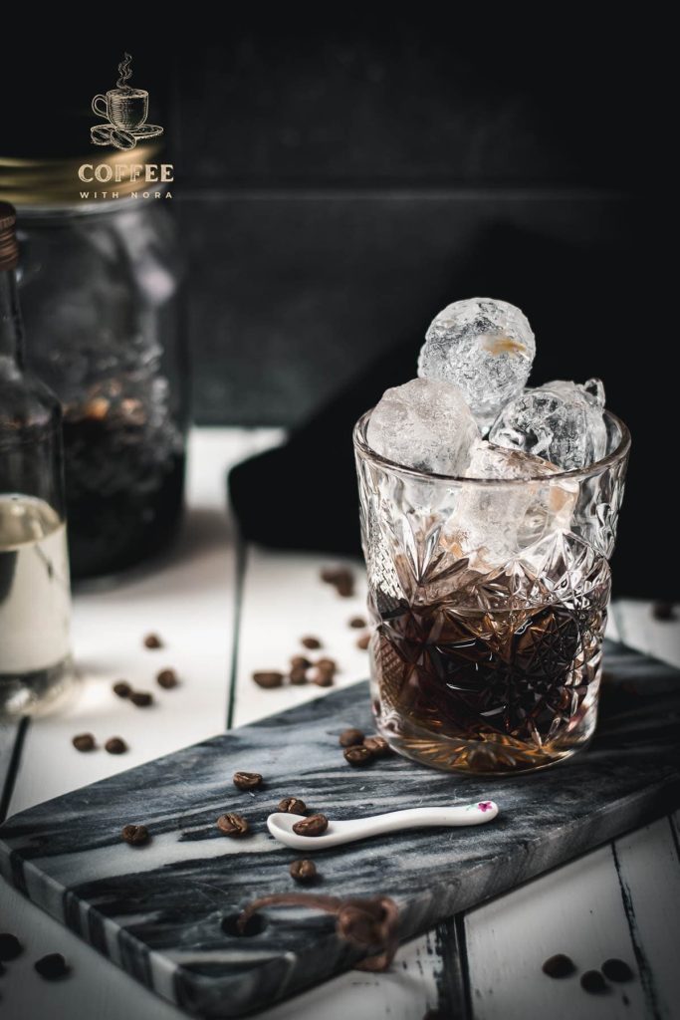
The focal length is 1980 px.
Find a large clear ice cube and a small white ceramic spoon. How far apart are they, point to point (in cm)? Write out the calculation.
Large clear ice cube: at (480, 353), depth ≈ 63.4 cm
Small white ceramic spoon: at (377, 823), depth ≈ 61.9 cm
Offset across the image ≈ 15.2 cm
Depth offset = 63.4 - 61.9 = 1.5 cm
Straight-line distance = √(offset across the image² + depth offset²) = √(15.2² + 1.5²) = 15.3 cm
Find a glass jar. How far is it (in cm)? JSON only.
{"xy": [112, 371], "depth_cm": 78.7}
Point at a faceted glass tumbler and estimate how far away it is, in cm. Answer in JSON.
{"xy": [489, 607], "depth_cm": 62.6}
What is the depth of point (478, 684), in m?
0.631
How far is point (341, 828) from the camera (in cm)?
61.9
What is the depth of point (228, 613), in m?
0.780
